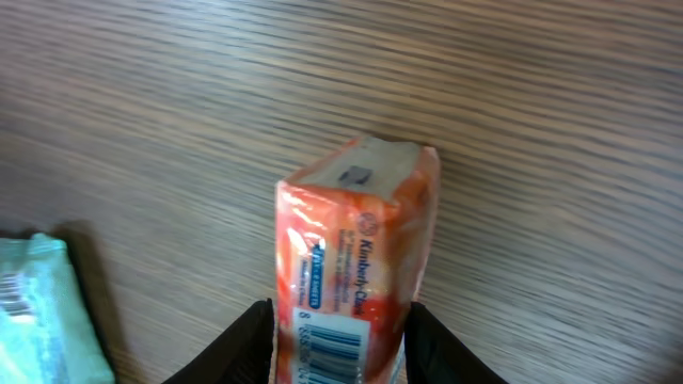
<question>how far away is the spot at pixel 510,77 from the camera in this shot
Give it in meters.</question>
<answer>The camera is 0.092m from the spot at pixel 510,77.</answer>
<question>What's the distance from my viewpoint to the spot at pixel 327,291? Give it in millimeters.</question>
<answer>About 73mm.</answer>
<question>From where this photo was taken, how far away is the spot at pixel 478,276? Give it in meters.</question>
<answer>Somewhere near 0.115m.</answer>
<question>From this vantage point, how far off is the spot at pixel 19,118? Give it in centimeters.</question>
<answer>Maybe 15.0cm.</answer>
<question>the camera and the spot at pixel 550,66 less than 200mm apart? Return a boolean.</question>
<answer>True</answer>
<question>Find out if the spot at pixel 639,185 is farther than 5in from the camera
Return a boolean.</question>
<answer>False</answer>
